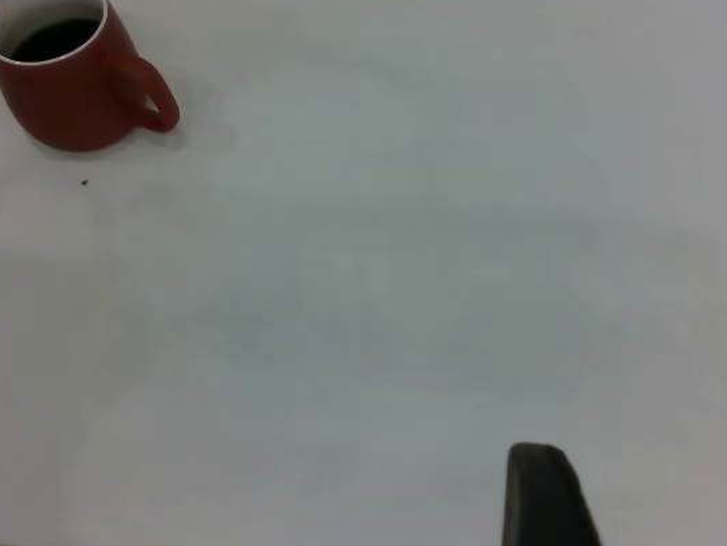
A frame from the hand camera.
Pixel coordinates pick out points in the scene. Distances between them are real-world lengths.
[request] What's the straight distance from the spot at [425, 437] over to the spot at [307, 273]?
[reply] Straight line: 11.8 cm.
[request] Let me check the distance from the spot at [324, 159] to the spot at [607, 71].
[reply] The distance is about 20.1 cm.
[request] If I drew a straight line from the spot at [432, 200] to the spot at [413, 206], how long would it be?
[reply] It's about 1.2 cm.
